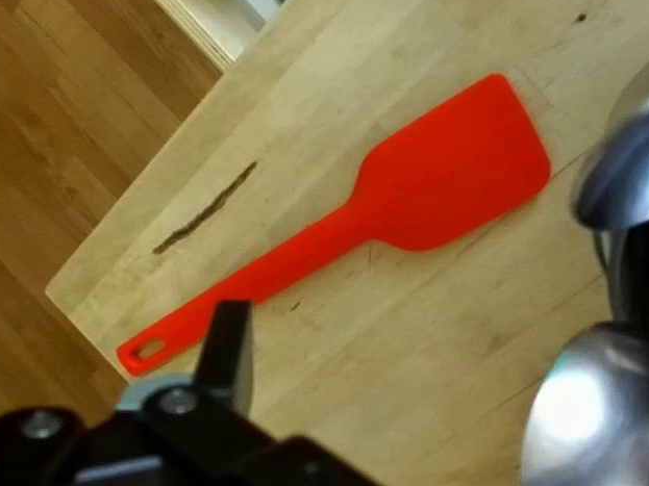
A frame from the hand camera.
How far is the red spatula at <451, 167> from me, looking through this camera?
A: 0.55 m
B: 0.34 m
B
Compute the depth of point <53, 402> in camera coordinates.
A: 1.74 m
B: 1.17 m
A
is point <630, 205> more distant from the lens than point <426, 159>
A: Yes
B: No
B
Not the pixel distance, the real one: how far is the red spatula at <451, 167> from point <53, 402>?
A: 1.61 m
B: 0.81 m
A
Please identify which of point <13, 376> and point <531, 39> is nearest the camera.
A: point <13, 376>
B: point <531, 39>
B
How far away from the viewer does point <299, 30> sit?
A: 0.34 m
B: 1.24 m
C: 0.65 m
A
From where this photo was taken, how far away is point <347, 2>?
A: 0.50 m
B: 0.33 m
B
